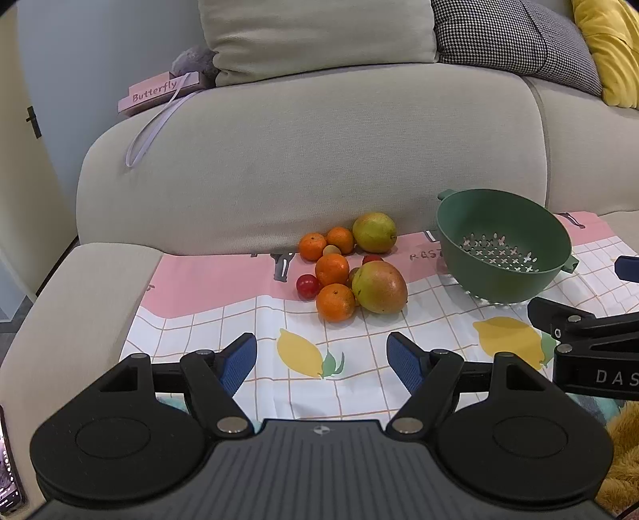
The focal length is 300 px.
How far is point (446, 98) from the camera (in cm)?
40.7
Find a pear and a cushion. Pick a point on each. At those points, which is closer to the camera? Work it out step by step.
Pear: pixel (380, 289), depth ≈ 32.1 cm
Cushion: pixel (258, 39), depth ≈ 37.1 cm
Compare the depths: 32.1 < 37.1
Answer: pear
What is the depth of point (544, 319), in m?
0.128
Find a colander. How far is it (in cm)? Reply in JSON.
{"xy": [504, 246], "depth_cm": 40.6}
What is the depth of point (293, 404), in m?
0.268
